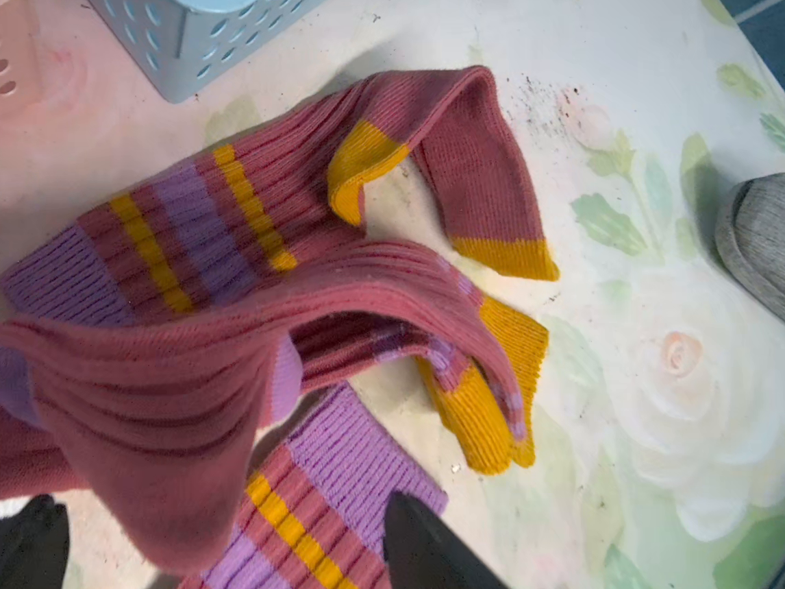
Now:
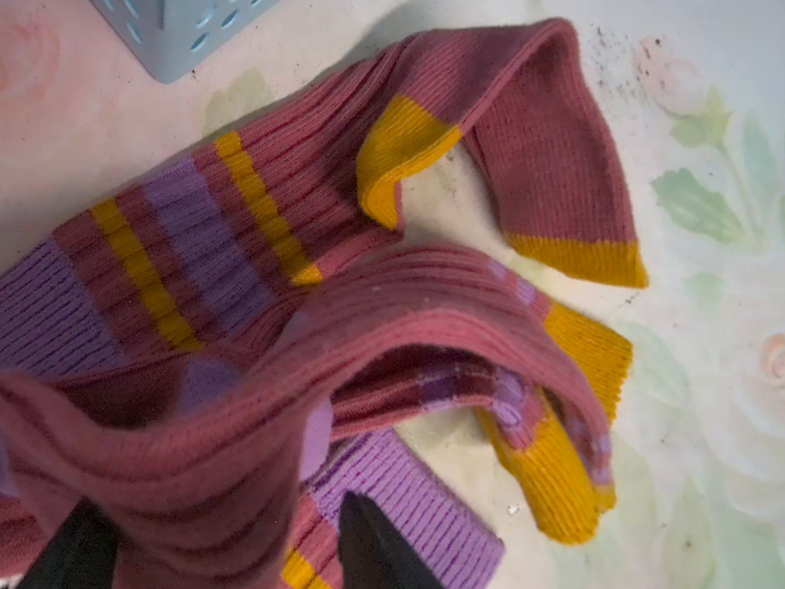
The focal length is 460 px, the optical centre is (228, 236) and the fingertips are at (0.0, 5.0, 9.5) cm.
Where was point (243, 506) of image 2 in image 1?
[218, 391]
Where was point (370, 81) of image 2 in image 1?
[340, 109]
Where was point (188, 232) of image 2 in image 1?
[190, 224]
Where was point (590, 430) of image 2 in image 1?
[504, 389]
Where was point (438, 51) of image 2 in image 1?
[392, 87]
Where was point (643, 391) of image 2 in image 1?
[564, 374]
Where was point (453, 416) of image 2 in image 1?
[405, 385]
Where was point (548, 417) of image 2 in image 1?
[472, 370]
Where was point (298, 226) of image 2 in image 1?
[280, 223]
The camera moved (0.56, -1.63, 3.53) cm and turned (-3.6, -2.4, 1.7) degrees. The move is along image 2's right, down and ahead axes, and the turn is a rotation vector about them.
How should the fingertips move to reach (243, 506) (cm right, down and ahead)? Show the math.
In image 1: (218, 391)
Lens distortion: small
Corrected for the turn = (218, 391) rotated by (3.6, 2.4, -1.7) degrees = (241, 359)
Parallax in y = 359 - 506 = -147 px
Pixels from centre = 359 - 236 = 123 px
Depth = (focal length * move down - pixels from centre * move ahead) / parallax = (460 * (-1.63) - 123 * 3.53) / (-147) = (-749.8 - 434.19) / (-147) = -1183.99 / (-147) = 8.1 cm
Right of the camera ≈ 0.3 cm
Down from the camera ≈ 4.4 cm
Offset = (right, down, depth) - fingertips = (0.3, 4.4, 8.1) - (0.0, 5.0, 9.5) = (0.3, -0.6, -1.4) cm
Between the fingers? maybe
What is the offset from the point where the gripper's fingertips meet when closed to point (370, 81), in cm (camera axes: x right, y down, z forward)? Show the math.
In image 1: (340, 109)
Lens distortion: small
Corrected for the turn = (340, 109) rotated by (3.6, 2.4, -1.7) degrees = (359, 72)
Parallax in x = 359 - 370 = -11 px
Pixels from centre = 359 - 228 = 131 px
Depth = (focal length * move right - pixels from centre * move ahead) / parallax = (460 * 0.56 - 131 * 3.53) / (-11) = (257.6 - 462.43) / (-11) = -204.83 / (-11) = 18.6 cm
Right of the camera ≈ 5.7 cm
Down from the camera ≈ -5.8 cm
Offset = (right, down, depth) - fingertips = (5.7, -5.8, 18.6) - (0.0, 5.0, 9.5) = (5.7, -10.8, 9.1) cm
Between the fingers? no
